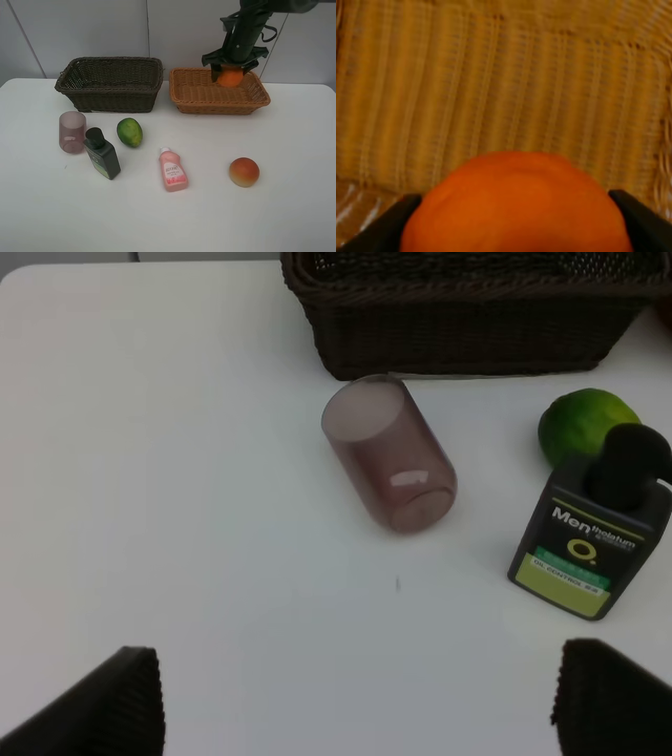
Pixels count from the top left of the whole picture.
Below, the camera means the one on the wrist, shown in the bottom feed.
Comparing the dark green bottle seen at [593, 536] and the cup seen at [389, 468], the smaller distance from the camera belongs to the dark green bottle.
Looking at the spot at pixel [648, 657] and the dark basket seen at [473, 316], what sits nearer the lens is the spot at pixel [648, 657].
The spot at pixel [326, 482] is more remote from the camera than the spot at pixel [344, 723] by 10 cm.
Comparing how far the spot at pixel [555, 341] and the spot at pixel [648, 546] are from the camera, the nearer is the spot at pixel [648, 546].
